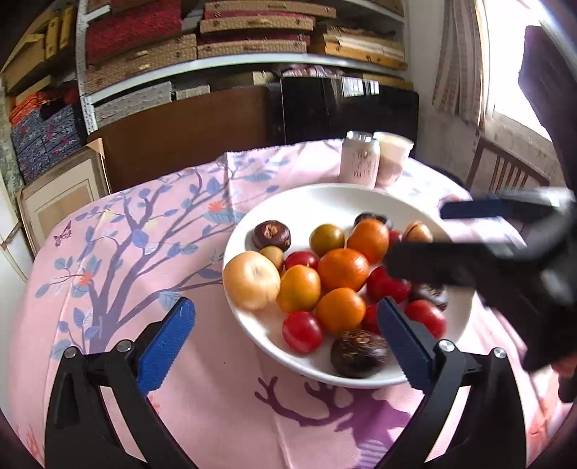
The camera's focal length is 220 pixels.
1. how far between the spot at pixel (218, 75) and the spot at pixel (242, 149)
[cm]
45.3
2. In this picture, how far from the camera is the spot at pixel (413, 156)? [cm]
129.7
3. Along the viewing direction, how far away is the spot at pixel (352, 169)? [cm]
33.0
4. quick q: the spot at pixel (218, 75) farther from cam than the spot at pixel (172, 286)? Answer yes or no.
Yes
